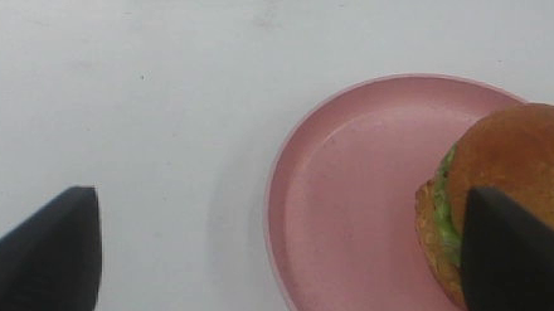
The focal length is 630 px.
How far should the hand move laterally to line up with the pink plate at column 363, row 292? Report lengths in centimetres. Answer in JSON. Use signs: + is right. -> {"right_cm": 4.8}
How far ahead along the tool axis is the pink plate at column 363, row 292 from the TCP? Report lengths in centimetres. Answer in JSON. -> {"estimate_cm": 18.0}
